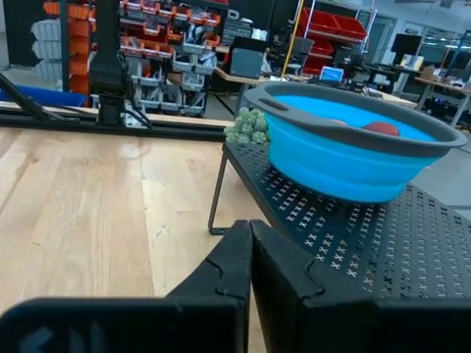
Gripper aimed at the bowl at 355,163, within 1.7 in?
Nope.

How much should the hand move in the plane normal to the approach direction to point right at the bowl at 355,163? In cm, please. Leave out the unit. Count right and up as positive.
(10.3, -2.4)

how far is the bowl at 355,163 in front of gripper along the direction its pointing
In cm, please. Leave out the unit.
15.1

